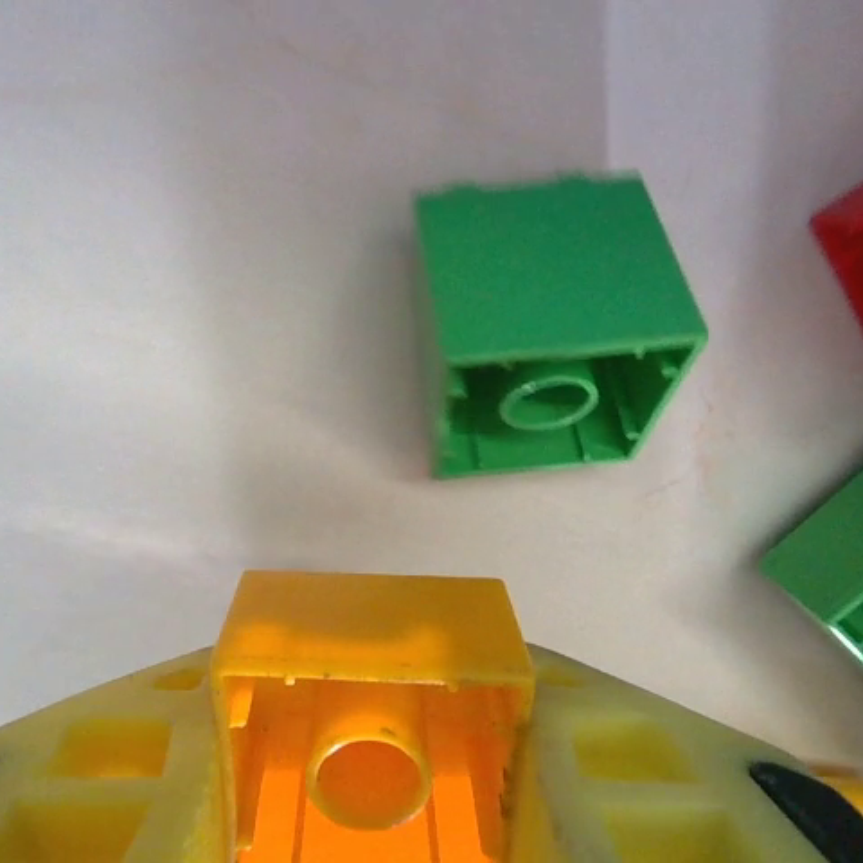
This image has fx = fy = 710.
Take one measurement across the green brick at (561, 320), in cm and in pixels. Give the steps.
Actual size ≈ 4.1 cm
Edges: (548, 180), (576, 465)
Apparent size = √((576 − 548)² + (465 − 180)²) = 286 px
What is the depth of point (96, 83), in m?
0.100
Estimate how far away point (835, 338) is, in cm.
11.3
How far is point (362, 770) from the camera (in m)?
0.082
